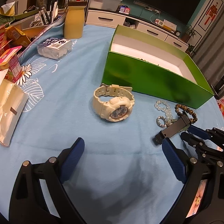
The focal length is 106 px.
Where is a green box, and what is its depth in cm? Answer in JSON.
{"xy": [150, 80], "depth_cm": 18.6}
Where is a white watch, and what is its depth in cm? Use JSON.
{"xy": [112, 105], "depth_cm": 13.7}
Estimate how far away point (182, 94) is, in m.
0.213
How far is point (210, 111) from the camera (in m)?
0.295
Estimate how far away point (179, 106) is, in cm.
23.3
